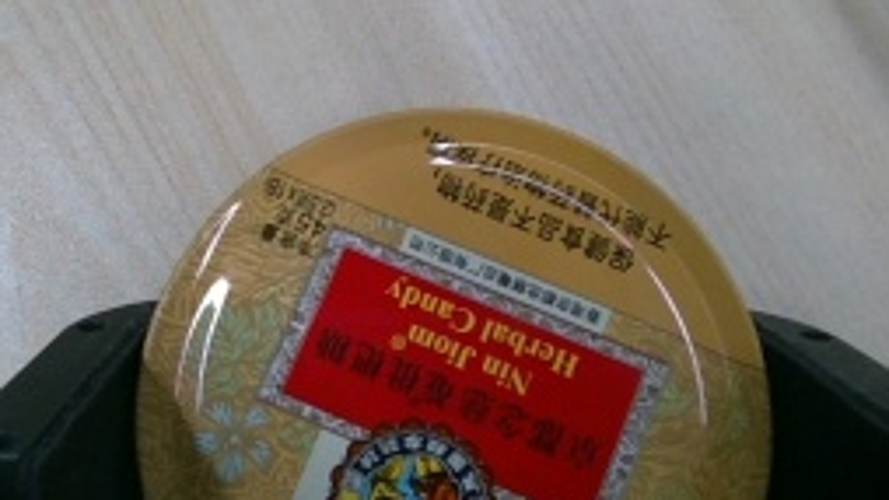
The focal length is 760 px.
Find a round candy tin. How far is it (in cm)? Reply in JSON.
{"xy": [453, 421], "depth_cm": 8.3}
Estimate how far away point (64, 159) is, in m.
0.111
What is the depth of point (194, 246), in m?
0.087
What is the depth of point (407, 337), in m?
0.085
